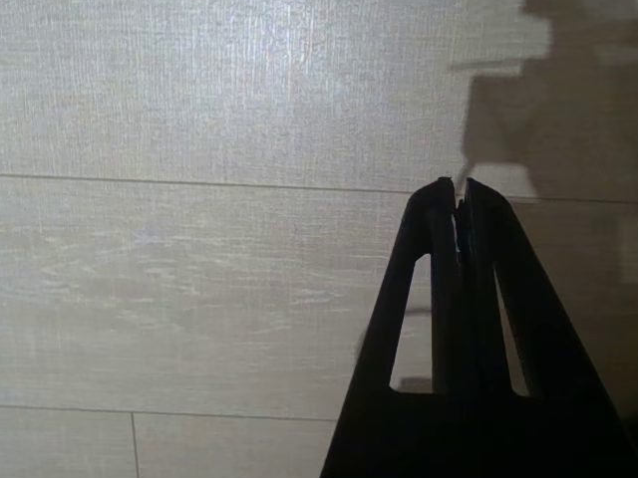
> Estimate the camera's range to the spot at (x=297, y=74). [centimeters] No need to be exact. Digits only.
45
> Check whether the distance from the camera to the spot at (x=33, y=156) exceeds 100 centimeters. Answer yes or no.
no
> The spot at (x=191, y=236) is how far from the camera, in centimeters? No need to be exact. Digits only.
50
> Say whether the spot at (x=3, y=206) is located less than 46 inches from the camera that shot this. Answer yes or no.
yes
